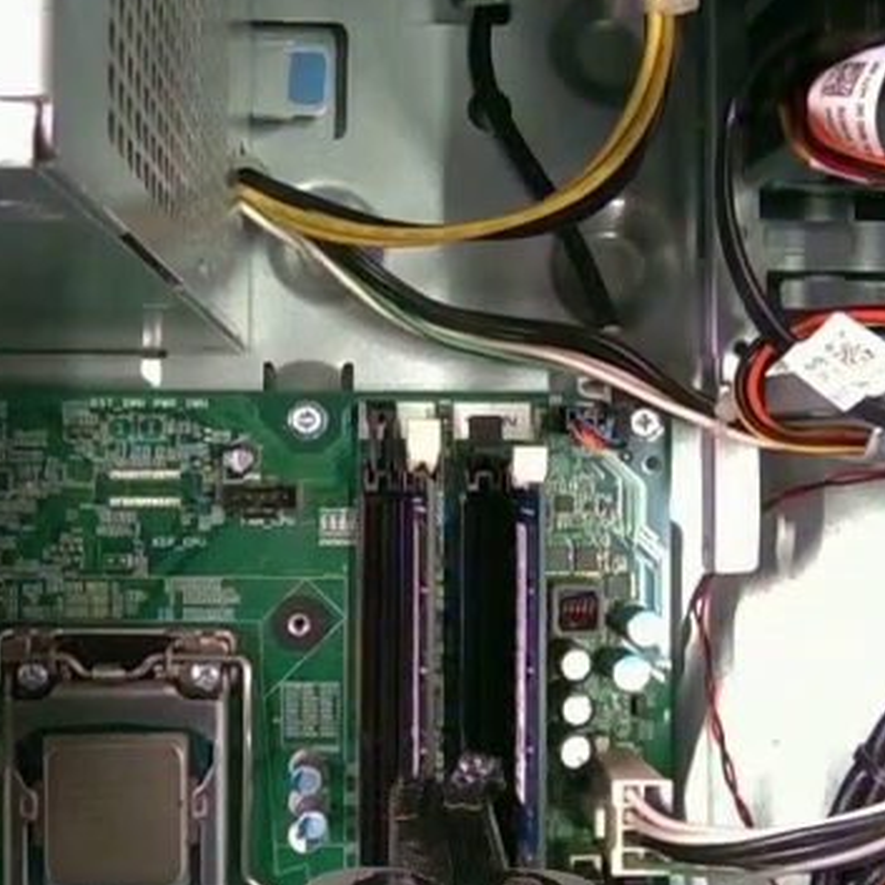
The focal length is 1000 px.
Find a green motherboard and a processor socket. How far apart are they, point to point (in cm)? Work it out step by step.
Green motherboard: pixel (86, 492), depth ≈ 21.1 cm
Processor socket: pixel (119, 783), depth ≈ 20.3 cm
Offset across the image ≈ 6.0 cm
Depth offset = 21.1 − 20.3 = 0.8 cm
Straight-line distance = √(offset across the image² + depth offset²) = √(6.0² + 0.8²) = 6.1 cm
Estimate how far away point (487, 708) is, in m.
0.200
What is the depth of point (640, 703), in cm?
21.0
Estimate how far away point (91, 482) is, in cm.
21.1
